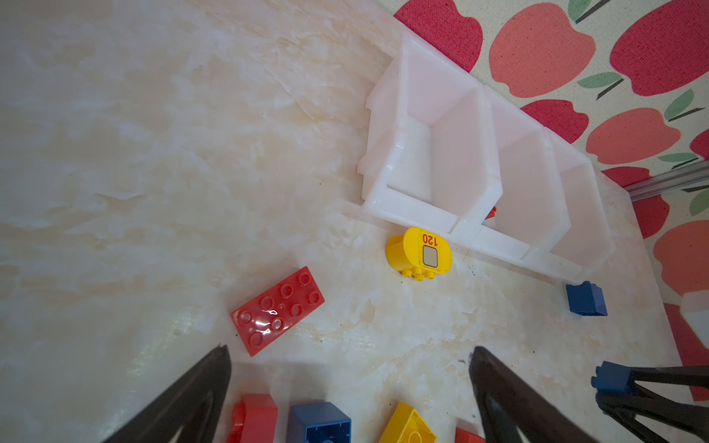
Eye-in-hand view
If you stuck a marker halfway between the blue cube brick at <611, 380> and the rounded yellow lego at <419, 256>, which side of the marker would the rounded yellow lego at <419, 256> be on, left or right?
left
If objects were handed over in order from the top of the image to the bottom, which of the blue lego at <318, 423> or the rounded yellow lego at <419, 256> would be handed over first?
the rounded yellow lego
Which of the rounded yellow lego at <419, 256> or the blue lego at <318, 423> would a ball rolled straight from the camera at constant speed take longer to hit, if aimed at each in turn?
the rounded yellow lego
A curtain drawn across the picture starting from the left side would cover which first, the blue cube brick at <611, 380> or the blue lego at <318, 423>?
the blue lego
